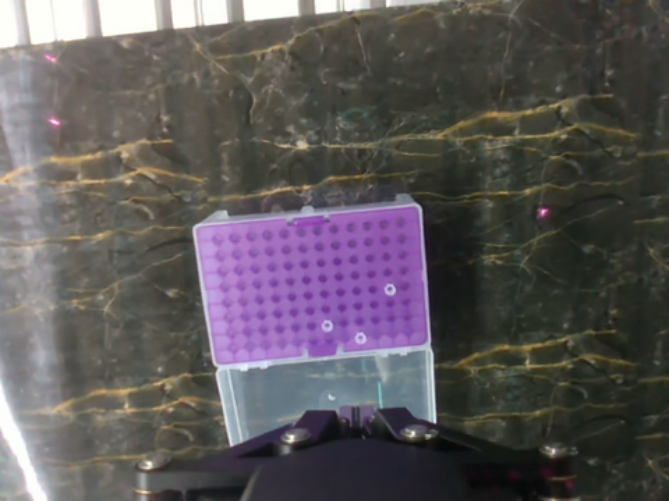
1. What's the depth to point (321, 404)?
398 millimetres
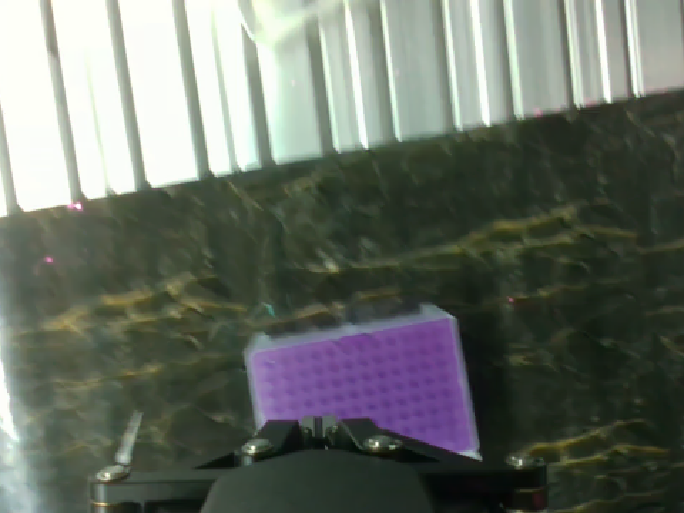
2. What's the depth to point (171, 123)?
318 millimetres
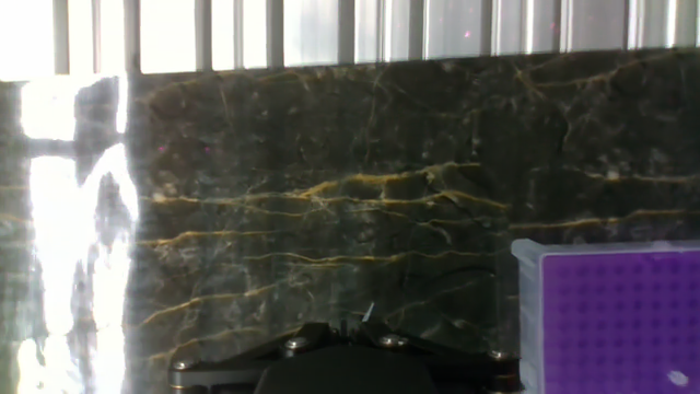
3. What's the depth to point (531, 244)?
259 millimetres
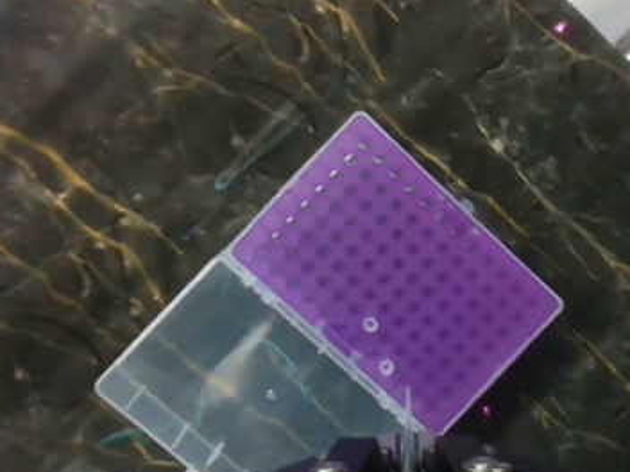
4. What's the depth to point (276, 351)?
381 millimetres
